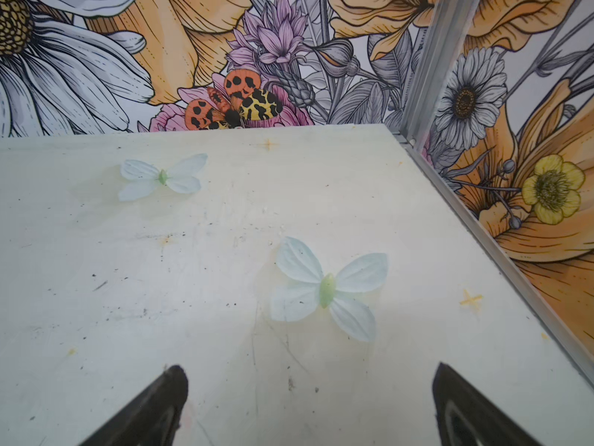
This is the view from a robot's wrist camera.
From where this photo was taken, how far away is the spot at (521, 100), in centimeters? ~26.8 cm
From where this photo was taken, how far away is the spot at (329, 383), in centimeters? ~16.0 cm
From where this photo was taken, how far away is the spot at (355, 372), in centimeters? ~16.4 cm
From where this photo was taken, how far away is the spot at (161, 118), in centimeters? ~39.6 cm
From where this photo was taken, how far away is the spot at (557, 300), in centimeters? ~23.8 cm
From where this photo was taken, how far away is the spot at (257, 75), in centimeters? ~37.4 cm
